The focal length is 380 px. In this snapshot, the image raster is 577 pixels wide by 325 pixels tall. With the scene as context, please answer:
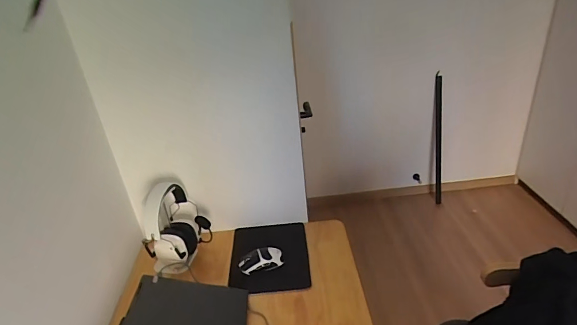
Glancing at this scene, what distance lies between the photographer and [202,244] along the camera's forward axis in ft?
3.484

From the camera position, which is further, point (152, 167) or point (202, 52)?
point (152, 167)

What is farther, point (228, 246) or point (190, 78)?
point (228, 246)

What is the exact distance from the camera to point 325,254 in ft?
3.342

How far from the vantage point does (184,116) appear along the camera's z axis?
0.952 m

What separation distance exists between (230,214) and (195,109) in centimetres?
48.0

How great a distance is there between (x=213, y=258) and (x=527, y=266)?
783 mm

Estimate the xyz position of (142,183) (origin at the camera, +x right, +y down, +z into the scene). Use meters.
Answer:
(-0.412, 0.060, 1.064)

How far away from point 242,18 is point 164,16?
0.594 ft

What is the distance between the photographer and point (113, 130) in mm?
957

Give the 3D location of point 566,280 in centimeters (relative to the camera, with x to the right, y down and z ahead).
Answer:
(59.9, 25.4, 81.3)

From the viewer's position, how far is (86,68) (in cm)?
86.3

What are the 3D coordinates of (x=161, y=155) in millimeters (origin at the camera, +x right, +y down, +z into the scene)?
(-354, -20, 1054)

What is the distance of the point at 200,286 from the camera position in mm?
887

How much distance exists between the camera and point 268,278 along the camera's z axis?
96.6 centimetres

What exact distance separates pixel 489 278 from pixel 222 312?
73.0 centimetres

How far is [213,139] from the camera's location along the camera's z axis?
1.042m

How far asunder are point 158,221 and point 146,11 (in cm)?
49.7

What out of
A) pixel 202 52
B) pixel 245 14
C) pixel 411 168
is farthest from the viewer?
pixel 411 168

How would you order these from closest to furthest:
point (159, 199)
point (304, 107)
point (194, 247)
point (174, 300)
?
point (174, 300)
point (159, 199)
point (194, 247)
point (304, 107)

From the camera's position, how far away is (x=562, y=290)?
807 millimetres

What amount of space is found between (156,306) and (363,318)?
448 mm

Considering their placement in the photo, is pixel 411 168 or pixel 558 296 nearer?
pixel 558 296
